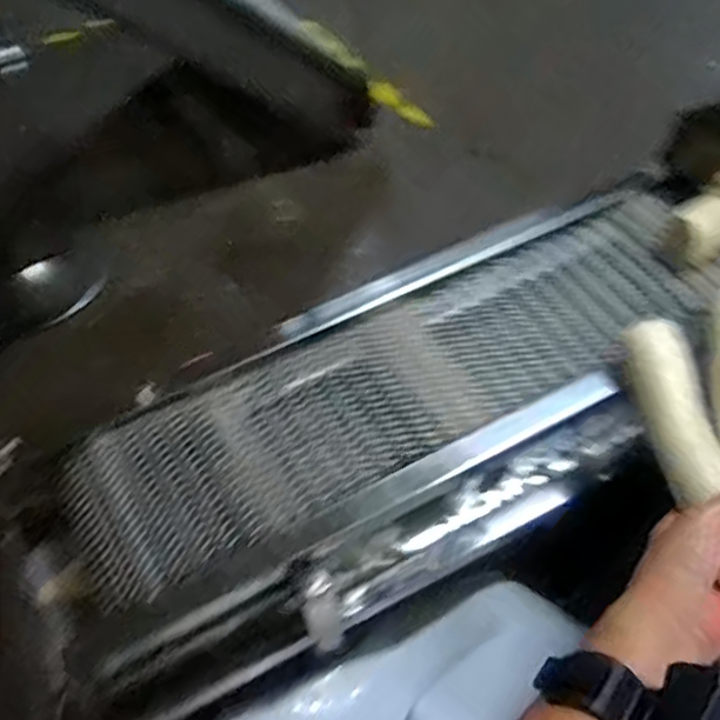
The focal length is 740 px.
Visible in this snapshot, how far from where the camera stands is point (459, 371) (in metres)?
0.663

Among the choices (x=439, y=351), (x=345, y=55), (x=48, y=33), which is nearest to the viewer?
(x=439, y=351)

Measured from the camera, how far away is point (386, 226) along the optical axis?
80.25 inches

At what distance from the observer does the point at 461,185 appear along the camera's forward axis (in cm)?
215.7

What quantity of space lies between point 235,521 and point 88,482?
0.128 meters

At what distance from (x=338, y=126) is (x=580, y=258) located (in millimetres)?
1384

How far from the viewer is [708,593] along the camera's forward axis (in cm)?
45.5

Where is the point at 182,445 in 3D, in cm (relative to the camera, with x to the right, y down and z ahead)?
(-15.2, 7.3, 62.7)

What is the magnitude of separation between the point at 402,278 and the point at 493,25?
4.453ft

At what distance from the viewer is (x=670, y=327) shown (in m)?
0.616

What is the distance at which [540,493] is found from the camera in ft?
2.433

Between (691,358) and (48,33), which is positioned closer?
(691,358)

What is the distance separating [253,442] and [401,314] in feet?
0.623

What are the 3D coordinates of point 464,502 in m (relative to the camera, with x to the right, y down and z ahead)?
(0.103, 0.142, 0.735)

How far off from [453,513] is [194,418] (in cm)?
27.0

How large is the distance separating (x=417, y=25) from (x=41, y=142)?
38.40 inches

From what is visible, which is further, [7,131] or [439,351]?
[7,131]

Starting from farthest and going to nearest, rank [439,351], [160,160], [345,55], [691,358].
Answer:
[345,55] > [160,160] > [439,351] > [691,358]

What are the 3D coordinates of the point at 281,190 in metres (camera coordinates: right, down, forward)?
(-0.209, -0.451, 1.973)

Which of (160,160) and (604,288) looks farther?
(160,160)

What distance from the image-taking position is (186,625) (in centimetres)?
54.5

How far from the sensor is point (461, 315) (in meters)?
0.703

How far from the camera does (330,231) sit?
2.019 metres
